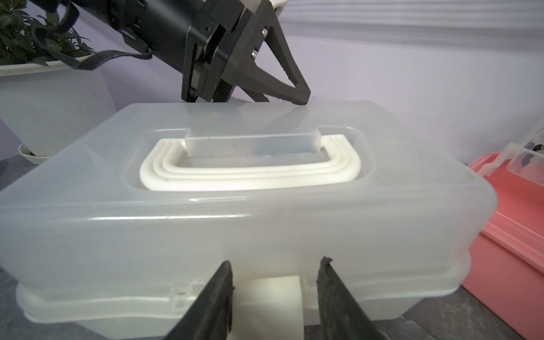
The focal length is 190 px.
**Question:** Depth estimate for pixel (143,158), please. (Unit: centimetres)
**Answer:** 11.9

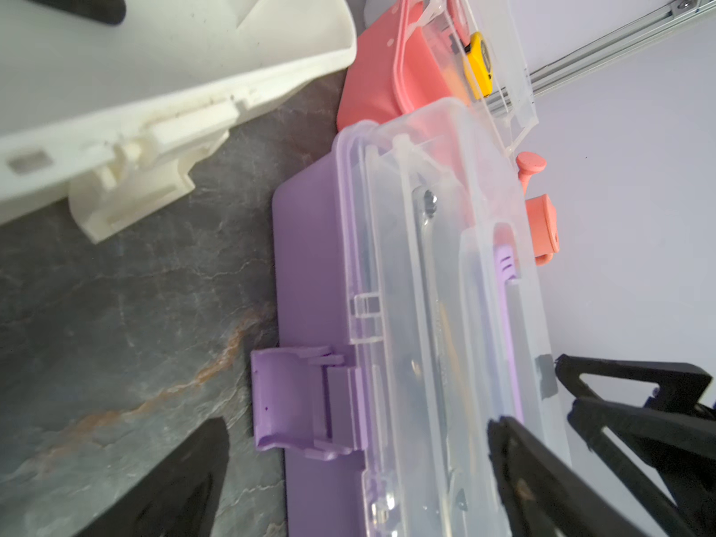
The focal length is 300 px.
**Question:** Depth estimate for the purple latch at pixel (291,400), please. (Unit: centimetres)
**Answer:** 15.7

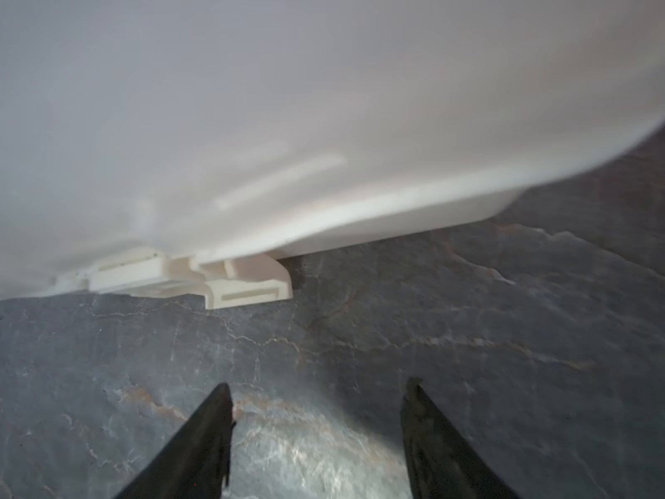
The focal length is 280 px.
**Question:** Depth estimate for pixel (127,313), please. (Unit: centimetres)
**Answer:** 17.2

